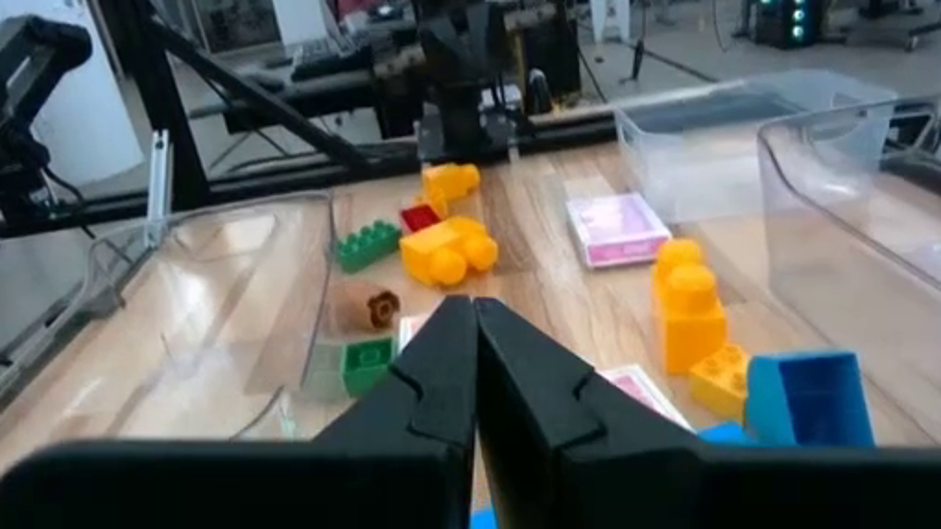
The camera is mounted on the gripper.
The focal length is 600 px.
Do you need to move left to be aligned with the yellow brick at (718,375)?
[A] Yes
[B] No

B

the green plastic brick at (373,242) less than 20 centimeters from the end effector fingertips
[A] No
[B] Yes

A

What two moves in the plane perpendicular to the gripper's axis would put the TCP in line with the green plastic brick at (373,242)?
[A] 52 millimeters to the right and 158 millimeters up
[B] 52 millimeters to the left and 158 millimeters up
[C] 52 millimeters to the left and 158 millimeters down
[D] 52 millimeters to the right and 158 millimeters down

C

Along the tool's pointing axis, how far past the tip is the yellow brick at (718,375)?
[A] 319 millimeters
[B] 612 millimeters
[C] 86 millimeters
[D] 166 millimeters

D

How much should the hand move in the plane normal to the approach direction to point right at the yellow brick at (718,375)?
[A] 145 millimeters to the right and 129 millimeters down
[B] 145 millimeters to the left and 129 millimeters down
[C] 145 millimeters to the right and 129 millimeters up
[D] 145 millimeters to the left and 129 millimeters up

A

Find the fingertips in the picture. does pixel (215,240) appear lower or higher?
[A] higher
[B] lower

A

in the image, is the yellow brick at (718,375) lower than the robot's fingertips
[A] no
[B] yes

B

